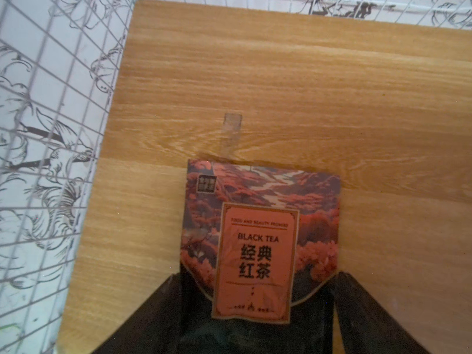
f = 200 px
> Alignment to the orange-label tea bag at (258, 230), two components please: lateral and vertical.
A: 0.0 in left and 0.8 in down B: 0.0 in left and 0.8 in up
B
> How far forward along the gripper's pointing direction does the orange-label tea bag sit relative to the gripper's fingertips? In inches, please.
0.5 in
